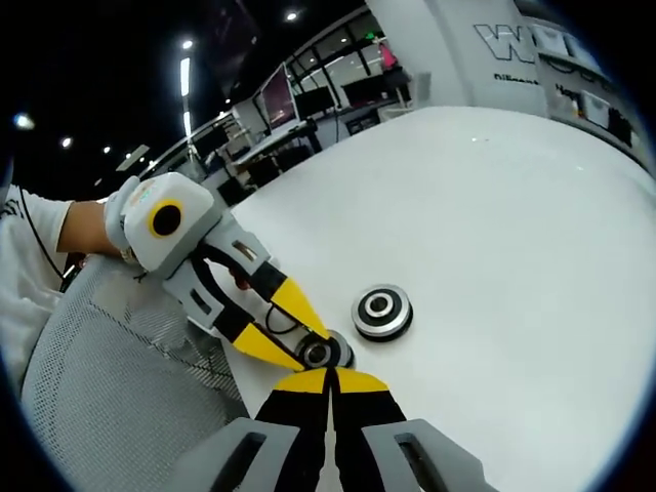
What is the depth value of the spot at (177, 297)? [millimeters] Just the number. 131
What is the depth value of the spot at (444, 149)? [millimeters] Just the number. 348
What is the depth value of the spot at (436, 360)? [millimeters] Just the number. 119
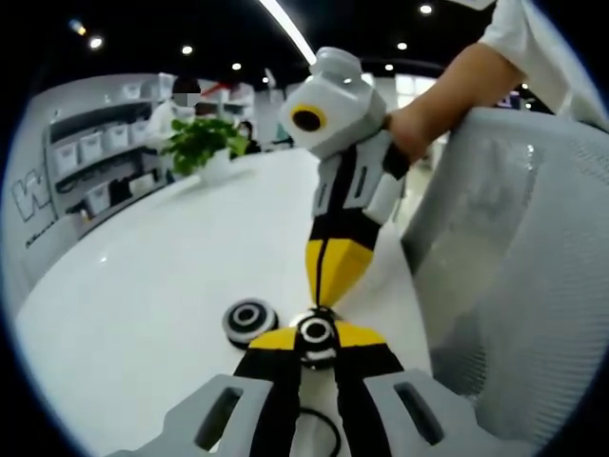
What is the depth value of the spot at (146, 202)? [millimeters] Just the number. 722
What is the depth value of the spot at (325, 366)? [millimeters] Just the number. 109
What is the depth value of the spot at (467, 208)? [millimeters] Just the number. 157
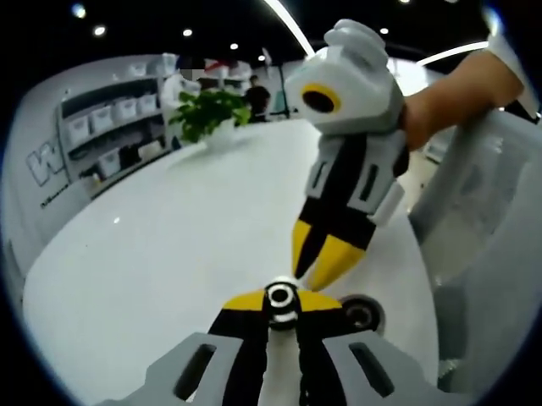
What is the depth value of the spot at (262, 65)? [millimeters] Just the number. 3720
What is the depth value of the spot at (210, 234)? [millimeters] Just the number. 227
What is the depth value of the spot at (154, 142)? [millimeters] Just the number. 1886
